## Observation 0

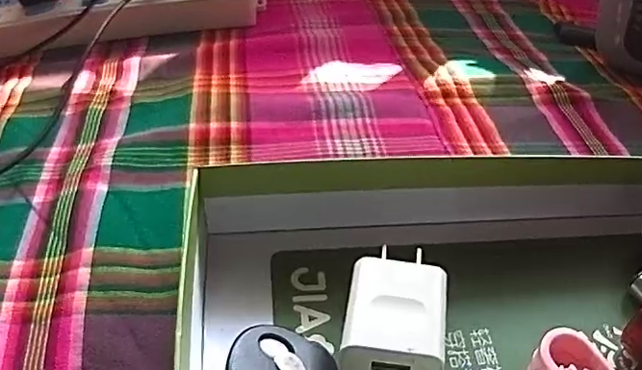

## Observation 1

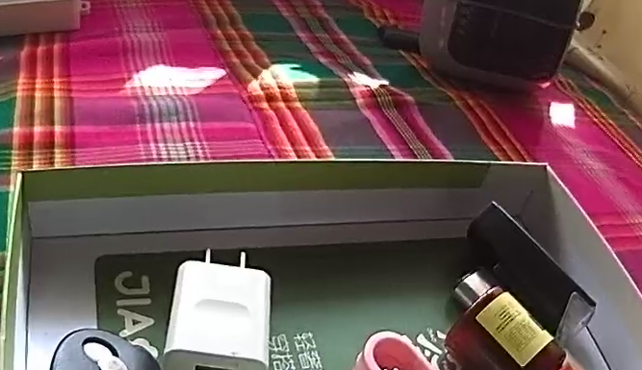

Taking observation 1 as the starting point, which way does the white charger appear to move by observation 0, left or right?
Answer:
right
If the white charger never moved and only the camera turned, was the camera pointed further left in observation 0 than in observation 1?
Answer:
yes
